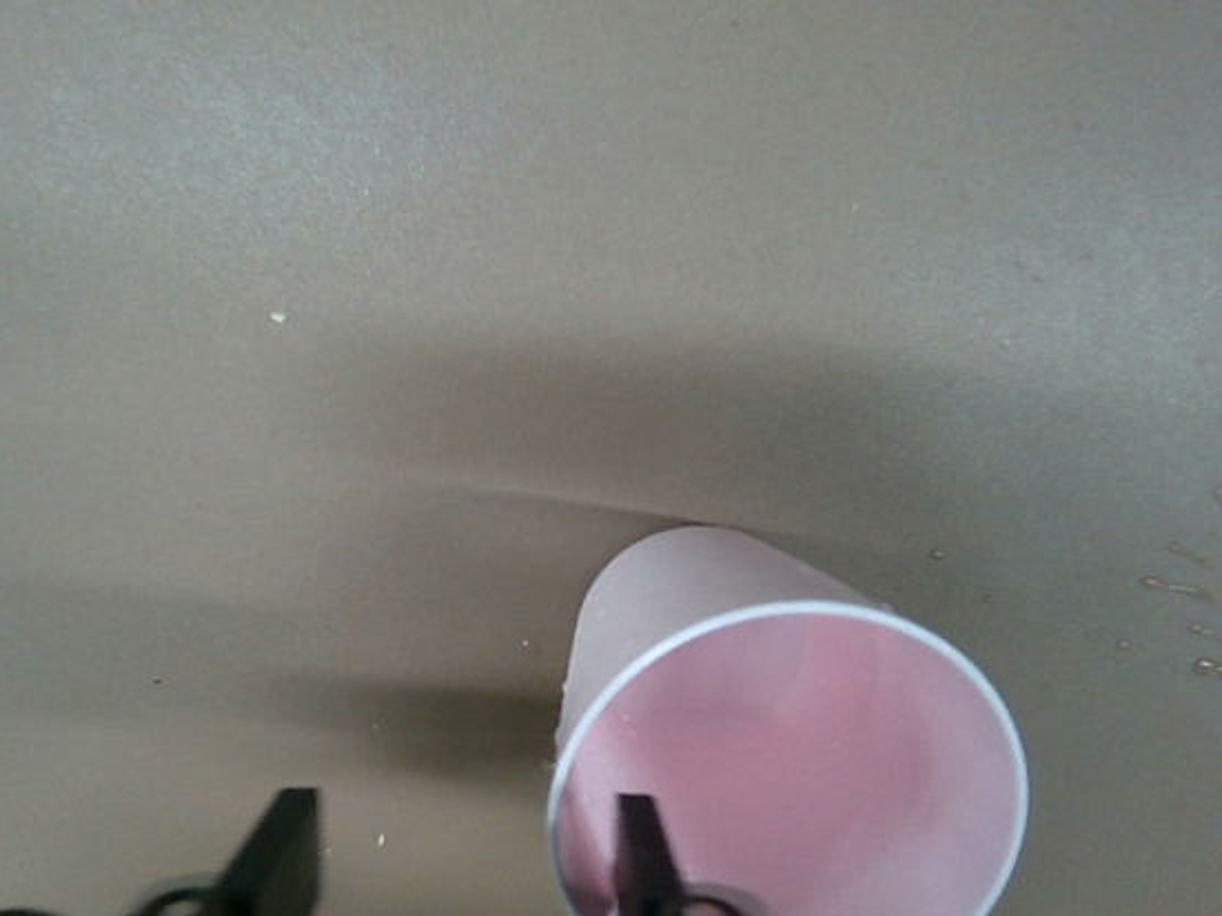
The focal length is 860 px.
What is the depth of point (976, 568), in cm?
21.4
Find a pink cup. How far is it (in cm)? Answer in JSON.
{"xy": [830, 764], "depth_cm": 18.4}
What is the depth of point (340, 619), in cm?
21.6
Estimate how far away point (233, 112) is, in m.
0.183
